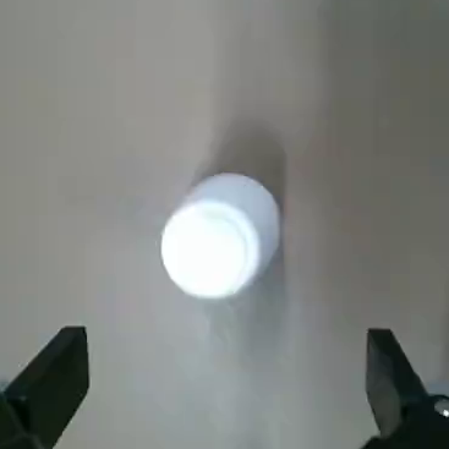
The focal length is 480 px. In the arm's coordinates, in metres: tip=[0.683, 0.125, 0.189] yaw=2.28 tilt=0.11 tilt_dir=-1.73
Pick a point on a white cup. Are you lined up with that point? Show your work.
White cup: pixel (219, 233)
Going straight down, the gripper lands at: (257, 267)
Offset right in the image ≈ -0.021 m
Offset up in the image ≈ 0.019 m
Image right, in the arm's axes = (cos(yaw), sin(yaw)) = (cos(2.28), sin(2.28)) = (-0.651, 0.759)
Image up, in the arm's axes = (-sin(yaw), cos(yaw)) = (-0.759, -0.651)
Move = offset right · image right + offset up · image up = -0.021 · (-0.651, 0.759) + 0.019 · (-0.759, -0.651) = (-0.001, -0.028) m
Goal = tip + move = (0.683, 0.125) + (-0.001, -0.028) = (0.682, 0.097) m
Distance to move = √((-0.001)² + (-0.028)²) = 0.028 m
Lined up (within 0.02 m)? 0.028 ≥ 0.02, so no
